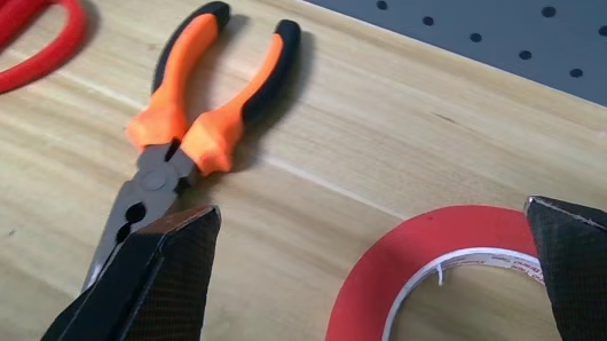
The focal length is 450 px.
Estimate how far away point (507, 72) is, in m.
0.217
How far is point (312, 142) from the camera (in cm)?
18.8
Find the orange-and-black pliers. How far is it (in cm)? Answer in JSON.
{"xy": [180, 155], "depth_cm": 17.3}
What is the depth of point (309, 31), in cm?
22.4
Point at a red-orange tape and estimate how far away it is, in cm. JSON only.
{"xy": [465, 235], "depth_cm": 16.4}
